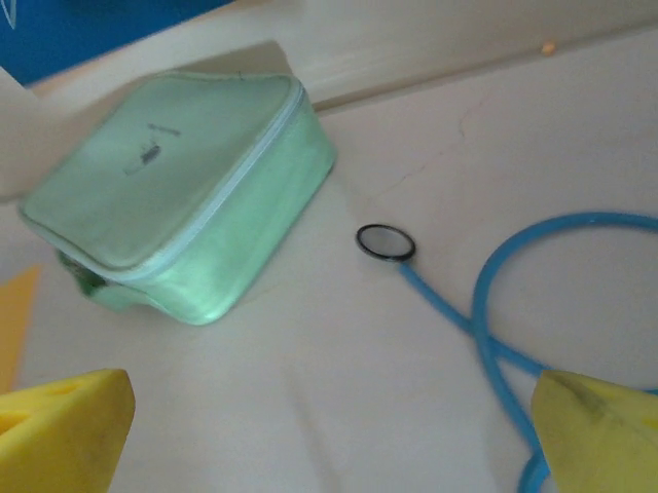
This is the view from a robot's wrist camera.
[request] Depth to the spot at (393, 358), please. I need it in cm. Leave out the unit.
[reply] 26.3
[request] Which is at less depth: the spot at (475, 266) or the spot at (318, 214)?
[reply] spot at (475, 266)
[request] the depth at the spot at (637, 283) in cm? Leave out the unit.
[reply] 23.3
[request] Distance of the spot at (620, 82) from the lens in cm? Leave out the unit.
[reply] 32.2
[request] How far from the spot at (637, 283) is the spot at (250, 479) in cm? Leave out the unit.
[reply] 26.3
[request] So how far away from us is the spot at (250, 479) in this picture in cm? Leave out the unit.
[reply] 25.3
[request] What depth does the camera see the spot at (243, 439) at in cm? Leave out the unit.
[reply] 27.0
